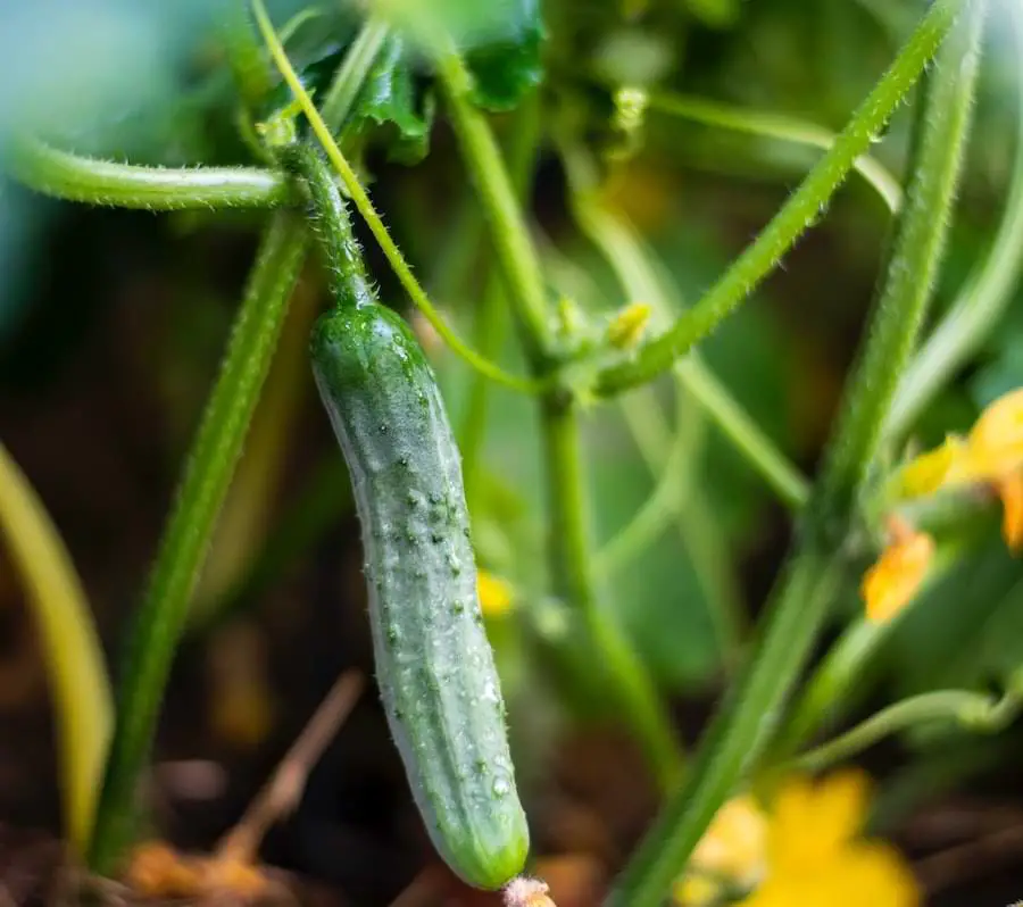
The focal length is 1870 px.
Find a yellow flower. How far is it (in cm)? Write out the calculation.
Pixel: (897, 571)
Endpoints: (874, 621), (915, 530)
Apparent size = sqrt((915 - 874)**2 + (621 - 530)**2) = 100 px
Real size ~ 1.9 cm
Depth = focal length * real size / apparent size = 1870 * 1.9 / 100 = 35.5 cm
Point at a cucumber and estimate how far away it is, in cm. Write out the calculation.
Pixel: (416, 560)
Endpoints: (314, 151), (490, 884)
Apparent size = sqrt((490 - 314)**2 + (884 - 151)**2) = 754 px
Real size ~ 11.9 cm
Depth = focal length * real size / apparent size = 1870 * 11.9 / 754 = 29.5 cm
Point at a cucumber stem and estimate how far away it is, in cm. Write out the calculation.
Pixel: (331, 227)
Endpoints: (299, 142), (359, 307)
Apparent size = sqrt((359 - 299)**2 + (307 - 142)**2) = 176 px
Real size ~ 2.8 cm
Depth = focal length * real size / apparent size = 1870 * 2.8 / 176 = 29.8 cm
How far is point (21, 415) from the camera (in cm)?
49.9
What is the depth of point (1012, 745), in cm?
46.2
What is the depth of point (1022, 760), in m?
0.466
